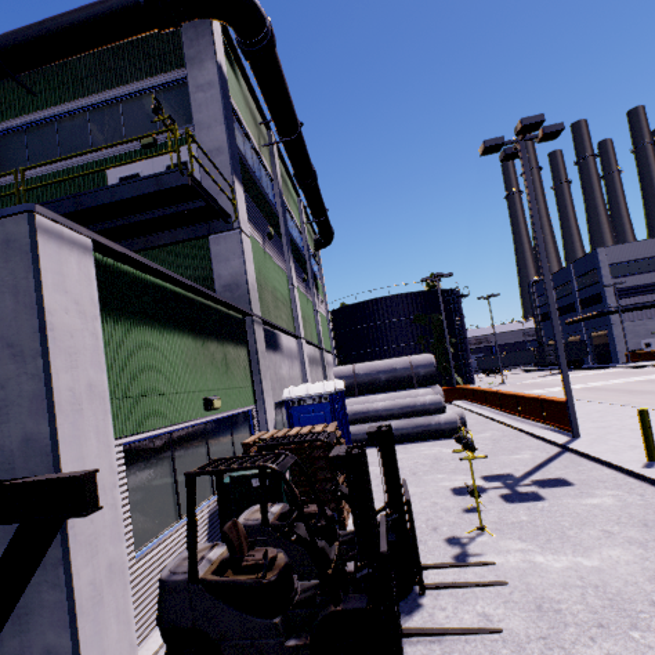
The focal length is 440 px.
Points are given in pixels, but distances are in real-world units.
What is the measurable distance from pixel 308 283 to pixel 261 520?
22672 mm

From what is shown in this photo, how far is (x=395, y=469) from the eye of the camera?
610 centimetres

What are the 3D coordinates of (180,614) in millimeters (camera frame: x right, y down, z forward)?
(-1538, 2992, 4297)

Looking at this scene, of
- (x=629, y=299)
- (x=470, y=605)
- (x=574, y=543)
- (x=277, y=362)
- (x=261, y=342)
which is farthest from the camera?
(x=629, y=299)

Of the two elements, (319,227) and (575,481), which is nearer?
(575,481)

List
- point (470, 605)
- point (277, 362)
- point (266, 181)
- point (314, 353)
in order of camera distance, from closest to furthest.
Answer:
point (470, 605), point (277, 362), point (266, 181), point (314, 353)

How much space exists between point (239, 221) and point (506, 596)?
10544 millimetres

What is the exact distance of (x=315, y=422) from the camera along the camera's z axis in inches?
496

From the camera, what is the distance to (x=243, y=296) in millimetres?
12239

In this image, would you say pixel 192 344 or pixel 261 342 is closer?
pixel 192 344

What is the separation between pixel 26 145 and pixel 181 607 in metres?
15.4

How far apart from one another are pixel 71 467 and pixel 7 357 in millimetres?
1269

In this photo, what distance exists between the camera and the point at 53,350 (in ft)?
13.7

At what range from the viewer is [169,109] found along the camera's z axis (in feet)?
44.2

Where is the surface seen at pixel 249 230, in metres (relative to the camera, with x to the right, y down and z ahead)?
(-2.60, -3.12, 14.41)

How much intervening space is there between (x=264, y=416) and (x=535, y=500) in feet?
21.5

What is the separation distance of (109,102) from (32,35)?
7.90ft

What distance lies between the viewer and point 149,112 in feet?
44.4

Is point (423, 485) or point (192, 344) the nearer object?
point (192, 344)

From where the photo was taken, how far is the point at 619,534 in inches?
279

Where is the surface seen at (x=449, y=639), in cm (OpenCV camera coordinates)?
(132, 341, 476)

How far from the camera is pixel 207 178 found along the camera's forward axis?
41.8 ft

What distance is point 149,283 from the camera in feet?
22.8
